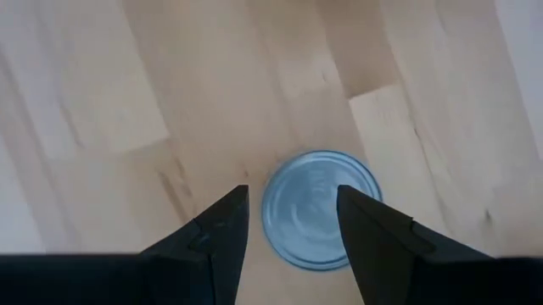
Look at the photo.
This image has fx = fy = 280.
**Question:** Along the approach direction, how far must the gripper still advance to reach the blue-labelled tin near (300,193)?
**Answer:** 8.8cm.

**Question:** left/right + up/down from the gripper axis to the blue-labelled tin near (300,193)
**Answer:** Right 1.2cm; down 4.6cm.

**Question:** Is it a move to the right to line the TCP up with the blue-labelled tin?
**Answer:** Yes.

